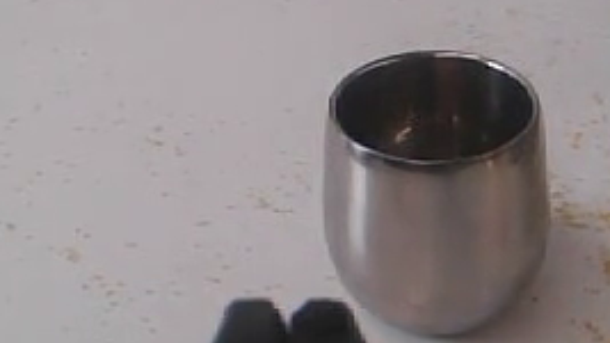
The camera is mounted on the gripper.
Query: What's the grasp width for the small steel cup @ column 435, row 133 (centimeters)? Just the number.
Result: 7.0
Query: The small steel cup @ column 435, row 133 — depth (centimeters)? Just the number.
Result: 39.1
